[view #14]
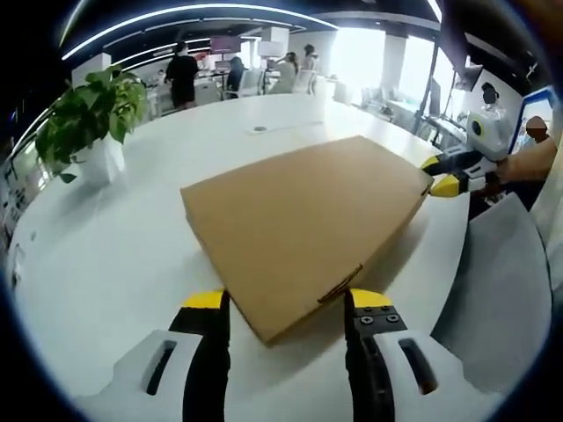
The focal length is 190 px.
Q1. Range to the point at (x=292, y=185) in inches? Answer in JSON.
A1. {"answer_in": 6.6}

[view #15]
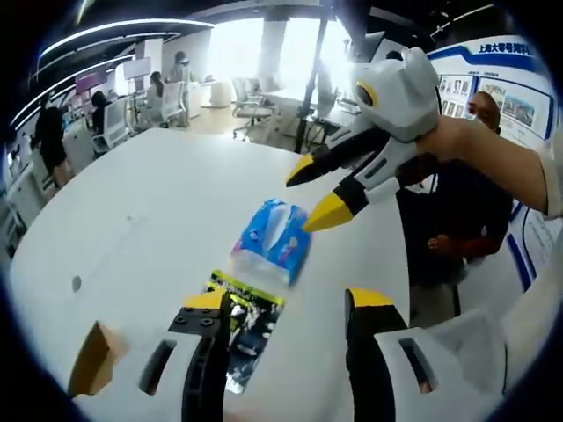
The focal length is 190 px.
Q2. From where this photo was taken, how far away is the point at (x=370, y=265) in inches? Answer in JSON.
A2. {"answer_in": 12.5}

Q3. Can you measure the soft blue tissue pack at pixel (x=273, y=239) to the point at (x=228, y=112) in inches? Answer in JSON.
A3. {"answer_in": 166.8}

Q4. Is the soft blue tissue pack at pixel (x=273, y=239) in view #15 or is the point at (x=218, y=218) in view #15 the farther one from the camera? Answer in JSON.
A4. {"answer": "point at (x=218, y=218) in view #15"}

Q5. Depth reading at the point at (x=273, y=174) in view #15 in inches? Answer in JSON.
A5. {"answer_in": 19.7}

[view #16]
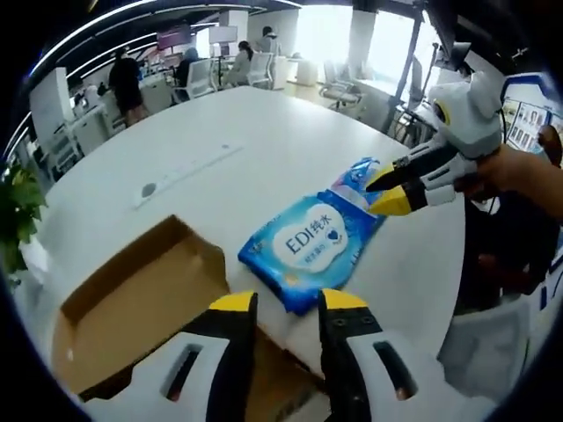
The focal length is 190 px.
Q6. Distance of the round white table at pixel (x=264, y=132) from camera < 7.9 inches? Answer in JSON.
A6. {"answer": false}

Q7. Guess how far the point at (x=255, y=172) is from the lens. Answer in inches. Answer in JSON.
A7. {"answer_in": 14.3}

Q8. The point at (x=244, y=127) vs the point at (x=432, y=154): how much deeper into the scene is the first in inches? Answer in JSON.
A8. {"answer_in": 13.3}

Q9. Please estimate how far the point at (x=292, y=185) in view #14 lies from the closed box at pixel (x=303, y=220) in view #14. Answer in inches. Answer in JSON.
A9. {"answer_in": 1.7}

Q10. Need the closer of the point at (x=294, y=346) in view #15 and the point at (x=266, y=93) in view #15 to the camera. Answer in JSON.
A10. {"answer": "point at (x=294, y=346) in view #15"}

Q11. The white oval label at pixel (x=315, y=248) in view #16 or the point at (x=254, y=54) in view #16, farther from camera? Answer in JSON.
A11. {"answer": "point at (x=254, y=54) in view #16"}

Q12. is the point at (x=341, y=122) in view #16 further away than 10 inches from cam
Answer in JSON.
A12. {"answer": true}

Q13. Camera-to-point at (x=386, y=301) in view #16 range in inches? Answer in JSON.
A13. {"answer_in": 8.4}

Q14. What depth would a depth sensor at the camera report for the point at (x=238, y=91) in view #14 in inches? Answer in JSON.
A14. {"answer_in": 85.8}

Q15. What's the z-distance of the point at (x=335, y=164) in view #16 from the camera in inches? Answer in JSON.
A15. {"answer_in": 15.9}

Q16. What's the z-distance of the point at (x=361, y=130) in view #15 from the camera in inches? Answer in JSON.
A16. {"answer_in": 7.0}

